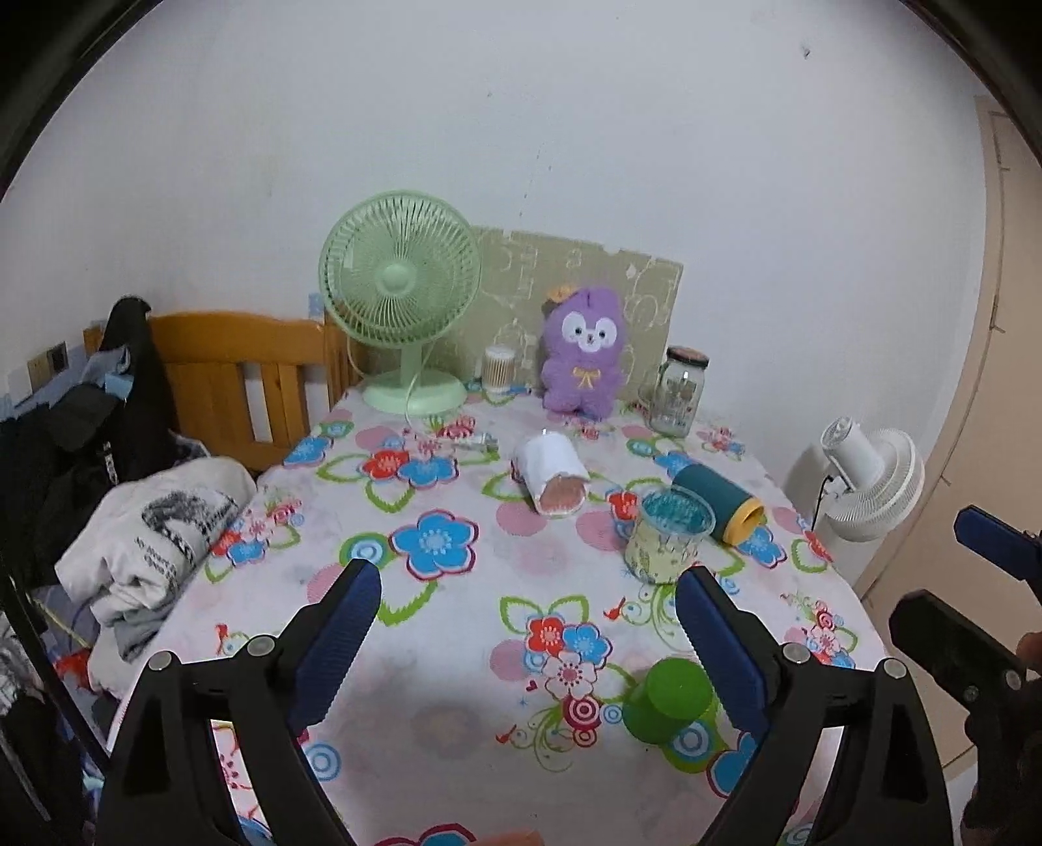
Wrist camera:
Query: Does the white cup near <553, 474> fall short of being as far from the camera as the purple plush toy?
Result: yes
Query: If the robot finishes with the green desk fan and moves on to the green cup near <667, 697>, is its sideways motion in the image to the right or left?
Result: right
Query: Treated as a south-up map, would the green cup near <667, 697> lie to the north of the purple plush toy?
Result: yes
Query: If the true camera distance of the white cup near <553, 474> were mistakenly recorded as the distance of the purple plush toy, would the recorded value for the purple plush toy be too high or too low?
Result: too low
